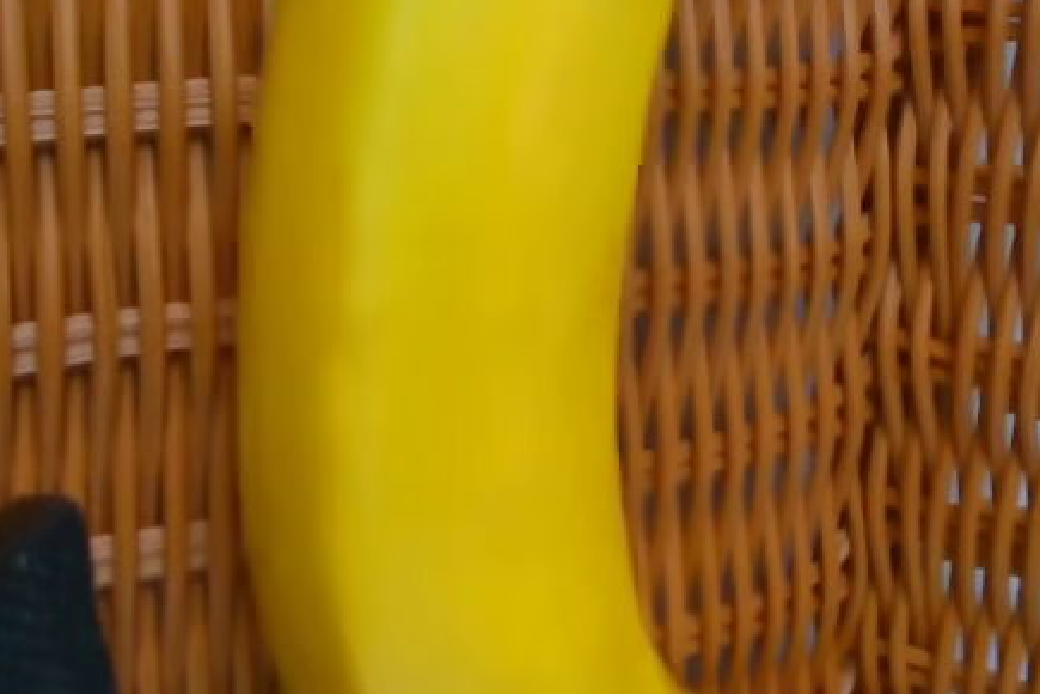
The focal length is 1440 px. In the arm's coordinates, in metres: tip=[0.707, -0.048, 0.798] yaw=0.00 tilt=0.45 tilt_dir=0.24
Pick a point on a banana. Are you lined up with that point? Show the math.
Banana: pixel (457, 175)
Spot straight below the gripper: (572, 384)
Offset right in the image ≈ -0.011 m
Offset up in the image ≈ 0.022 m
Image right, in the arm's axes = (cos(yaw), sin(yaw)) = (cos(0.00), sin(0.00)) = (1.000, 0.000)
Image up, in the arm's axes = (-sin(yaw), cos(yaw)) = (0.000, 1.000)
Move = offset right × image right + offset up × image up = -0.011 × (1.000, 0.000) + 0.022 × (0.000, 1.000) = (-0.011, 0.022) m
Goal = tip + move = (0.707, -0.048) + (-0.011, 0.022) = (0.696, -0.026) m
Distance to move = √((-0.011)² + 0.022²) = 0.025 m
Lined up (within 0.02 m)? 0.025 ≥ 0.02, so no
